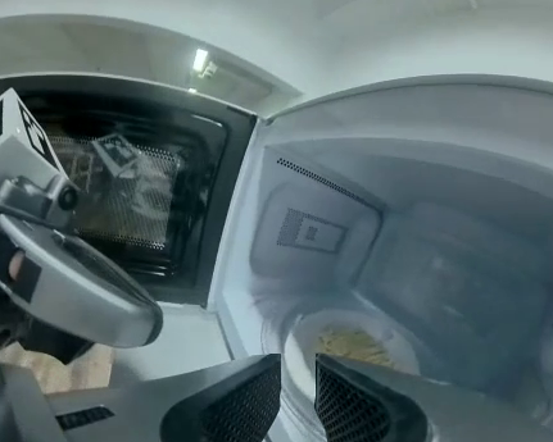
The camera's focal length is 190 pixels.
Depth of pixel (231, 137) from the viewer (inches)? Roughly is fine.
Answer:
About 8 in.
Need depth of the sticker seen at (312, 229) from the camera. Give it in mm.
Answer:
Close to 294 mm.
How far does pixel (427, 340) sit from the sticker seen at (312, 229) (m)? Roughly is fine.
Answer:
Straight line: 0.25 m.
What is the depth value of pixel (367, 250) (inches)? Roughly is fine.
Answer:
13 in, roughly.
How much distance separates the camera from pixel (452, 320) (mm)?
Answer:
Looks like 191 mm.
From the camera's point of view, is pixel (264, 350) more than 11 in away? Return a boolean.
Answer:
False
